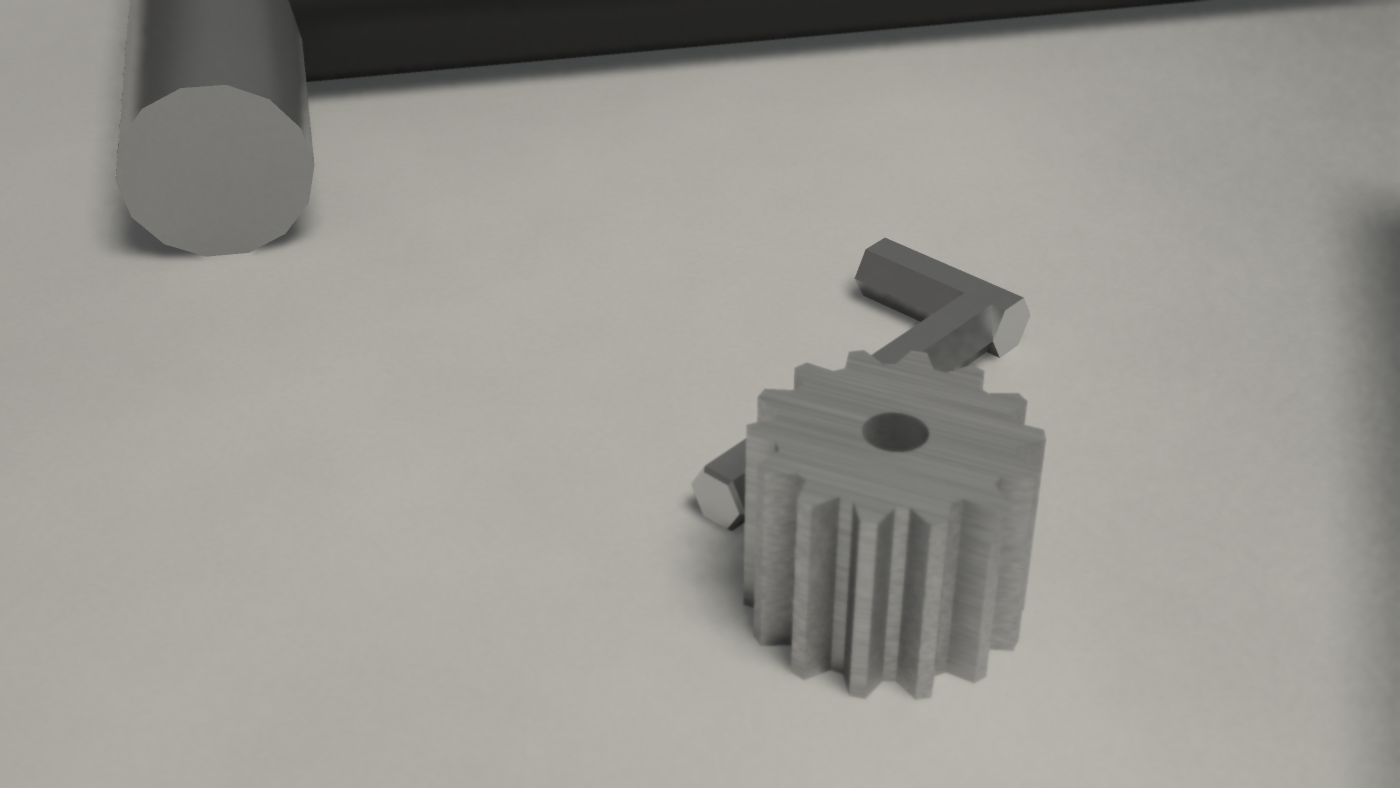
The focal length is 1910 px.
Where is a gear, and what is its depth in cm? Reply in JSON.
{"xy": [889, 521], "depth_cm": 18.8}
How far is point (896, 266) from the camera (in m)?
0.26
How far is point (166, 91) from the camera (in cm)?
25.8
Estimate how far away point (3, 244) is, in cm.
27.5
